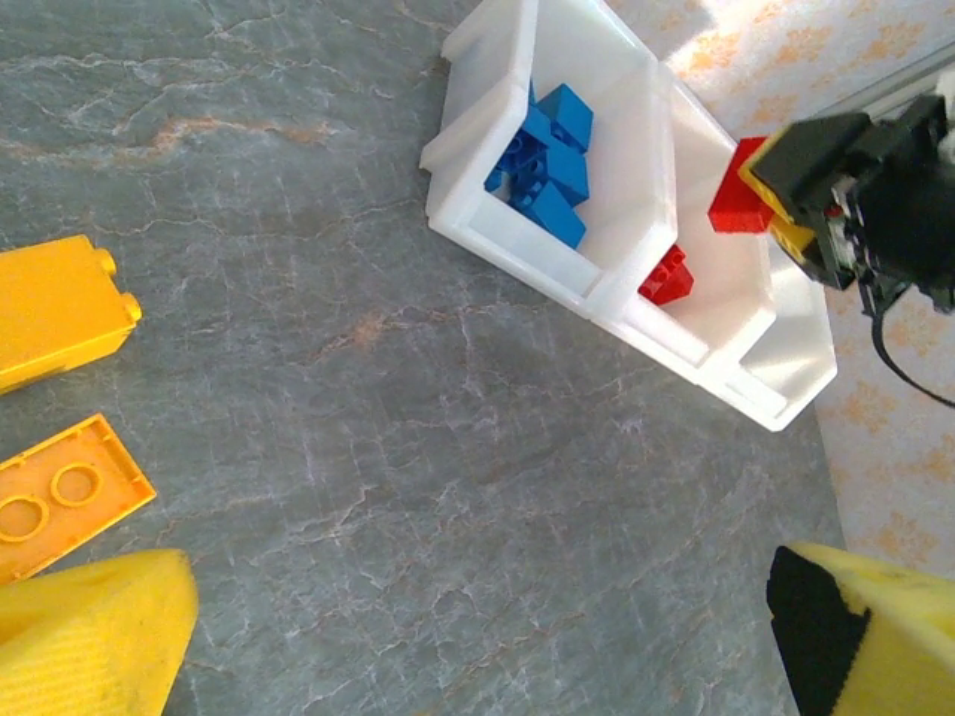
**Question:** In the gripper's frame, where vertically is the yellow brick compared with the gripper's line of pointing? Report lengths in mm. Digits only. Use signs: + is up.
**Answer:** 13

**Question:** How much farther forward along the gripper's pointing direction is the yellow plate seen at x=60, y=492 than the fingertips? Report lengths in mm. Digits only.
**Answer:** 69

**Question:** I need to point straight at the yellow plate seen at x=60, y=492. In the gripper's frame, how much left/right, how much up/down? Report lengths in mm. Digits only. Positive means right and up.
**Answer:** [-125, -40]

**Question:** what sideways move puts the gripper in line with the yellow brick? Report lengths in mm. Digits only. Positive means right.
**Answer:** -122

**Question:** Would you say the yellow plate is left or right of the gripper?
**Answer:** left

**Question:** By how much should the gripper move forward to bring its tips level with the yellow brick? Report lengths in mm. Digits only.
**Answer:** 86

